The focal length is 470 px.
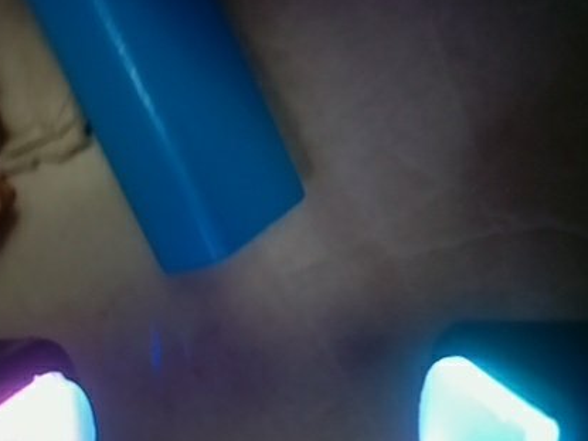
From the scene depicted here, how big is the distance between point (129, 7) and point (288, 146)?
0.040 m

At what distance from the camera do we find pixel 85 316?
3.67 inches

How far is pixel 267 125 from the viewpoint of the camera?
0.276 feet

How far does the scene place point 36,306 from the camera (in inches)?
3.57

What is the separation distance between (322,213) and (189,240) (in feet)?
0.109

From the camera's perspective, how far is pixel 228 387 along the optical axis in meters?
0.102

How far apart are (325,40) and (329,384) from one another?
0.236 feet

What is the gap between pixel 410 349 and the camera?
0.102m

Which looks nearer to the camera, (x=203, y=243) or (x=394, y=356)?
(x=203, y=243)

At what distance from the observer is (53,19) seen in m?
0.064

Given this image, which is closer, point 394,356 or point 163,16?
point 163,16

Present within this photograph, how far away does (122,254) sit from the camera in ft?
0.310

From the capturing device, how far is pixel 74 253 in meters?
0.092

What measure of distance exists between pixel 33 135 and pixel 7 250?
0.024 m

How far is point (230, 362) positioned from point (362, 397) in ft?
0.099

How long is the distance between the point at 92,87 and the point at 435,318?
0.259 feet

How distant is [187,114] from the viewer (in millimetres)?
70

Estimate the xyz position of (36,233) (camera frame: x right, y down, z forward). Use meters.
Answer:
(-0.052, 0.003, 0.089)

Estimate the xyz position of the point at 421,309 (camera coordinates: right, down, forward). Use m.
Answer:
(0.026, 0.018, 0.100)

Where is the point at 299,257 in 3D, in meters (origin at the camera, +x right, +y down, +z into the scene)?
(0.001, 0.008, 0.100)

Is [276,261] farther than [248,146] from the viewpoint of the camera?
Yes
